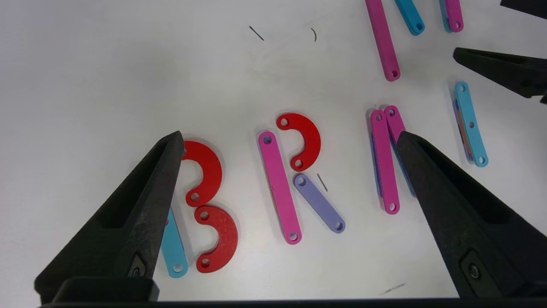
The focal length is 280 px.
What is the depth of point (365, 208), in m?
0.34
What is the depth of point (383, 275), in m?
0.35
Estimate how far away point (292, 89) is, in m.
0.33
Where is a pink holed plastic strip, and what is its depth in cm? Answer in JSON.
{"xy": [378, 121], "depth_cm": 33.9}
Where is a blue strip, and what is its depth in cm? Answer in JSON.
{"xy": [470, 124], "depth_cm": 38.0}
